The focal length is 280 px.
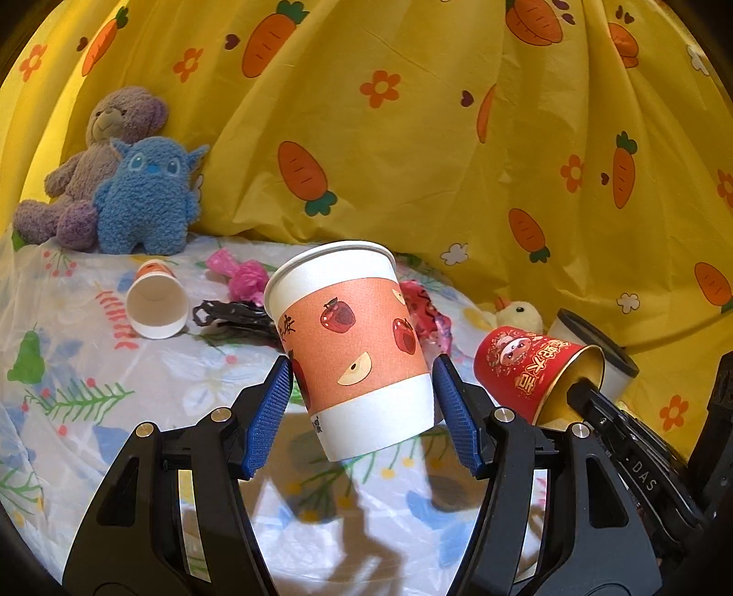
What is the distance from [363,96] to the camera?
43.6 centimetres

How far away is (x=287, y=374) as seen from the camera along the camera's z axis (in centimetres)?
10.7

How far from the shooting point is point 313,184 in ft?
1.70

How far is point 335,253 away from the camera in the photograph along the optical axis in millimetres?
111

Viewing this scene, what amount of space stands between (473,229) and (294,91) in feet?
1.49

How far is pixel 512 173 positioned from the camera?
567 millimetres

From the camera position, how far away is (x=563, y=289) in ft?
1.87

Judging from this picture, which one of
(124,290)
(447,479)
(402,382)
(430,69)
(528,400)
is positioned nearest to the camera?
(402,382)

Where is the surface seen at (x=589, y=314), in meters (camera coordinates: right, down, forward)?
(0.545, 0.053, 0.507)

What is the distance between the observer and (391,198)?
49.8 centimetres

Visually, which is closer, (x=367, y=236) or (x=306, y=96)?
(x=306, y=96)

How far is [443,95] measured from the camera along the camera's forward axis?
14.96 inches

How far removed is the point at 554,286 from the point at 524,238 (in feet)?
0.49

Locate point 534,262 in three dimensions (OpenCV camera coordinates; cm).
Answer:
(47.0, -8.0, 65.7)

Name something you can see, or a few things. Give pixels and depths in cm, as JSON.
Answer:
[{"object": "apple-print paper cup", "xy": [350, 344], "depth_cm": 9.9}]

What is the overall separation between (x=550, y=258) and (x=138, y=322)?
0.83m

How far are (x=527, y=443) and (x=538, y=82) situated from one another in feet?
2.30

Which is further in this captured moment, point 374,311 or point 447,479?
point 447,479
